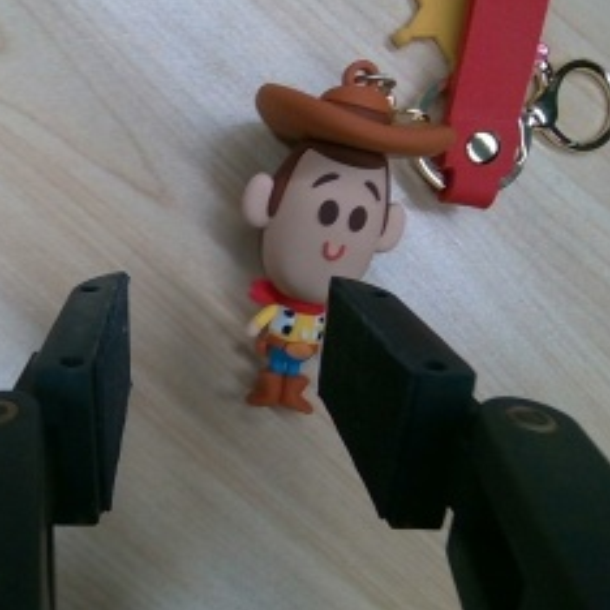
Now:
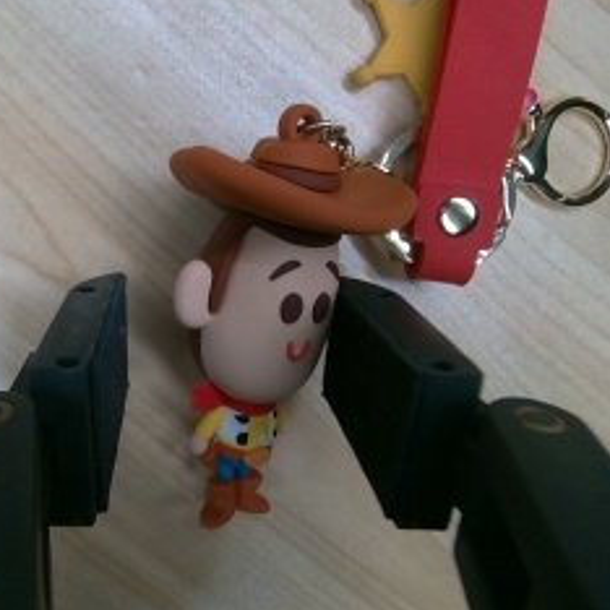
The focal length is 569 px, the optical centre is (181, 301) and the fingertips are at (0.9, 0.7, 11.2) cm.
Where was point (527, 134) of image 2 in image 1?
[540, 87]
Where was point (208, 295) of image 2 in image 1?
[268, 202]
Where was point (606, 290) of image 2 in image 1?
out of view
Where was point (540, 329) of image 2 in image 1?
[553, 256]
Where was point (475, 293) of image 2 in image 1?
[496, 220]
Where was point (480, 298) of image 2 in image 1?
[500, 225]
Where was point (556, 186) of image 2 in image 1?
[566, 133]
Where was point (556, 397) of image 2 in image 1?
[570, 317]
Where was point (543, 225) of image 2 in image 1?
[555, 167]
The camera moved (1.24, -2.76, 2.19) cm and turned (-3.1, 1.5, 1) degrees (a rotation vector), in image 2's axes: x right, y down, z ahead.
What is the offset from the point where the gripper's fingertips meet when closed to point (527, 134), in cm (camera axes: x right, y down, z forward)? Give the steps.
Match in image 1: (540, 87)
Lens distortion: small
Without the rotation = (540, 87) rotated by (3.1, -1.5, -1) degrees = (523, 49)
Shift in y = 49 - 134 = -85 px
Pixels from centre = 49 - 301 = -252 px
Depth = (focal length · move down - pixels from centre · move ahead) / shift = (569 · (-2.76) - (-252) · 2.19) / (-85) = (-1570.44 - (-551.88)) / (-85) = -1018.56 / (-85) = 12.0 cm
Right of the camera = (x - centre x) · depth / focal length = (527 - 181) · 12.0 / 569 = 7.3 cm
Down from the camera = (y - centre y) · depth / focal length = (134 - 301) · 12.0 / 569 = -3.5 cm
From the fingertips = (right, down, depth) - fingertips = (7.3, -3.5, 12.0) - (0.9, 0.7, 11.2) = (6.4, -4.2, 0.8) cm
Between the fingers? no
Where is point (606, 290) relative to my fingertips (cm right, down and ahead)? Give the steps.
Match in image 1: out of view, so can't triangulate
Depth by eye ≈ 12.8 cm
Right of the camera = (x - centre x) · depth / focal length = (606 - 181) · 12.8 / 569 = 9.6 cm
Down from the camera = (y - centre y) · depth / focal length = (290 - 301) · 12.8 / 569 = -0.2 cm
From the fingertips = (right, down, depth) - fingertips = (9.6, -0.2, 12.8) - (0.9, 0.7, 11.2) = (8.7, -0.9, 1.6) cm
Between the fingers? no
